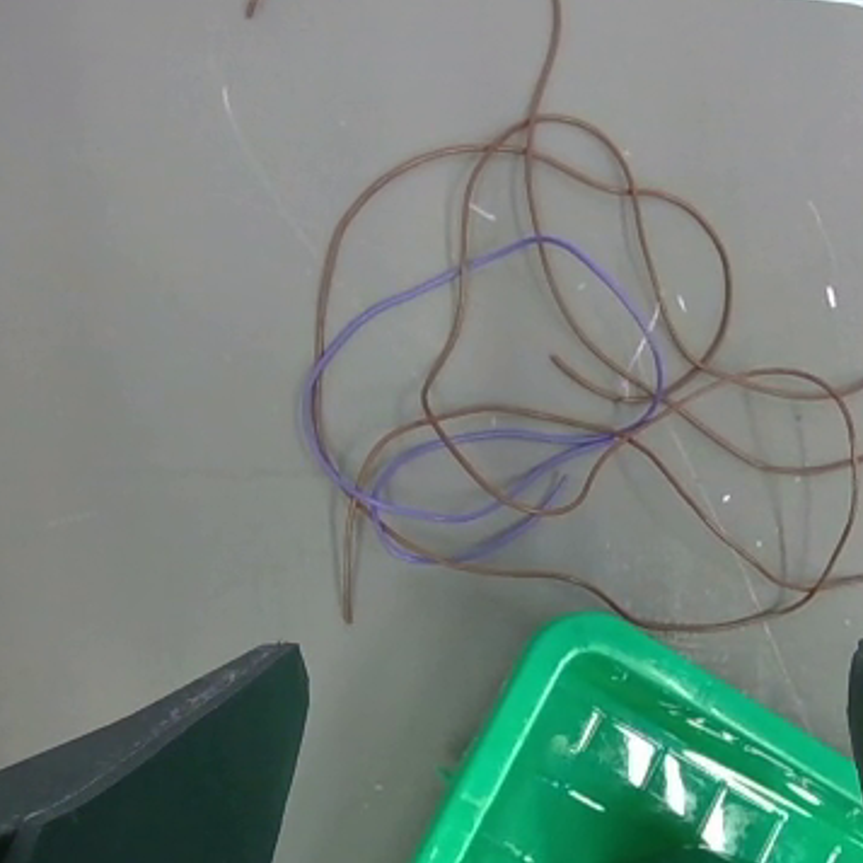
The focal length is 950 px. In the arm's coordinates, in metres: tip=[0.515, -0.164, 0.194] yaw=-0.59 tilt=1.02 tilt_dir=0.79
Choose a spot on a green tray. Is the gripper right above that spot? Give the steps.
Green tray: at (617, 755)
Going straight down, the gripper lands at: (425, 665)
Offset right in the image ≈ 0.066 m
Offset up in the image ≈ -0.030 m
Image right, in the arm's axes = (cos(yaw), sin(yaw)) = (cos(-0.59), sin(-0.59)) = (0.831, -0.556)
Image up, in the arm's axes = (-sin(yaw), cos(yaw)) = (0.556, 0.831)
Move = offset right * image right + offset up * image up = 0.066 * (0.831, -0.556) + (-0.030) * (0.556, 0.831) = (0.038, -0.062) m
Target = tip + move = (0.515, -0.164) + (0.038, -0.062) = (0.553, -0.226) m
Length of the move = sqrt(0.038^2 + (-0.062)^2) = 0.073 m
Lined up (within 0.02 m)? 0.073 >= 0.02, so no
